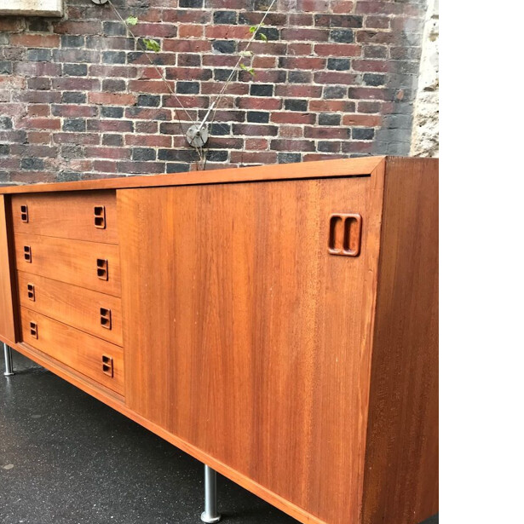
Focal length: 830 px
The physical length of the red brick located at (x=36, y=40) comes to roughly 0.8 ft.
Measured across, the chrome cylindrical leg located at (x=210, y=497) comes to 0.1 ft.
Of the red brick located at (x=36, y=40) and the chrome cylindrical leg located at (x=210, y=497), the camera is closer to the chrome cylindrical leg.
The z-distance from the camera to the wooden drawer located at (x=67, y=215) is 8.3 ft.
The vector from the chrome cylindrical leg located at (x=210, y=497) to the wooden drawer located at (x=67, y=215) has a length of 3.2 ft.
